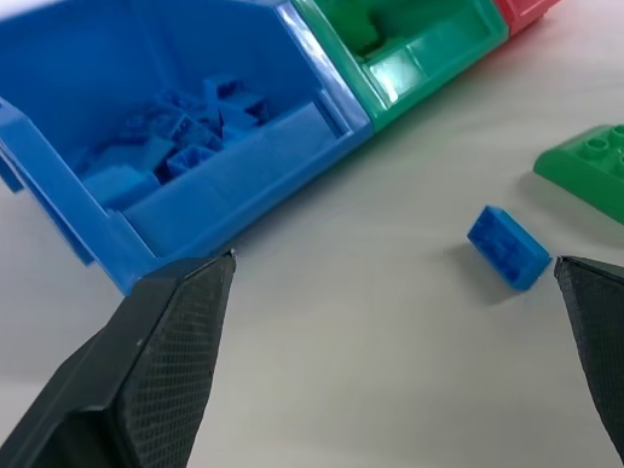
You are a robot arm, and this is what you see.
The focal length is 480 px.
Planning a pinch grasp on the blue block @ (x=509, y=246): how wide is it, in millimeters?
Best guess: 17 millimeters.
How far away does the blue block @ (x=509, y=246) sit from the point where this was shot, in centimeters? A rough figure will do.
17 centimeters.
